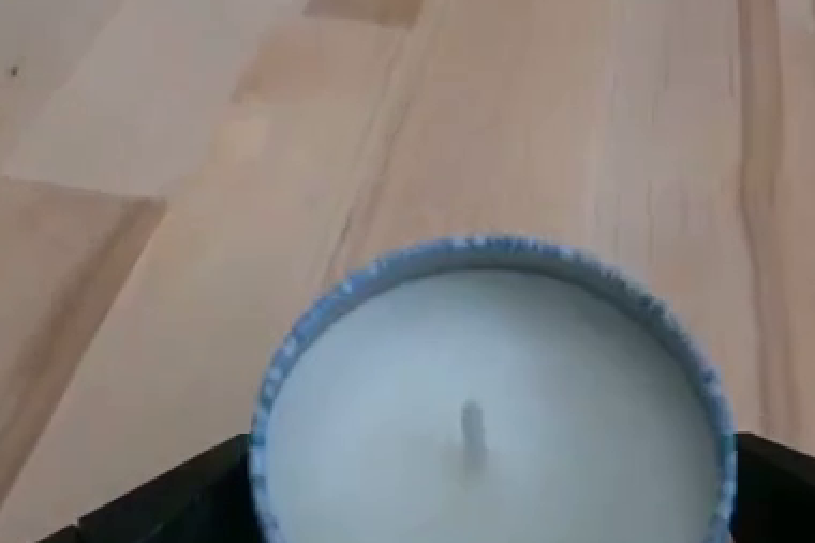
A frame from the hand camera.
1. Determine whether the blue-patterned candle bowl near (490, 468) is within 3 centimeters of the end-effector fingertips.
Yes.
